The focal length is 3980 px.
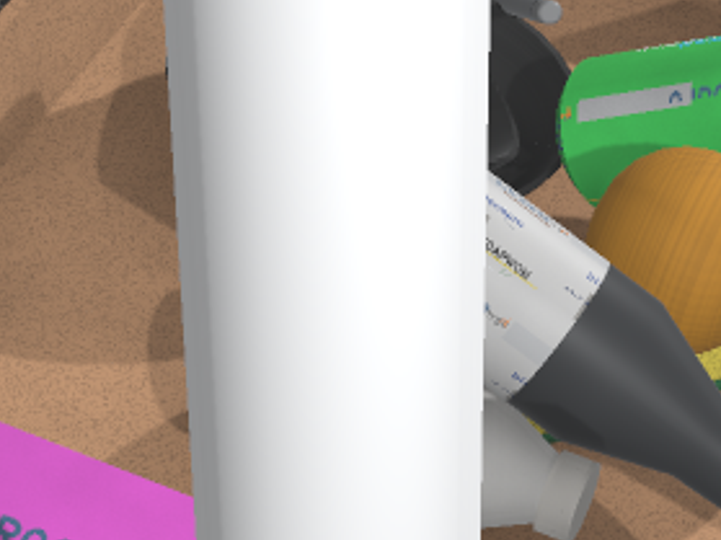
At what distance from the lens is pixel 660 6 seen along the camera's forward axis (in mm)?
1674

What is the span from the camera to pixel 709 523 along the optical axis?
142.7 cm

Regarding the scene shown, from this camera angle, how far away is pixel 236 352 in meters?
0.84

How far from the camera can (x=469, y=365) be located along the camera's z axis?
86.2 centimetres

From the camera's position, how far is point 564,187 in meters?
1.57
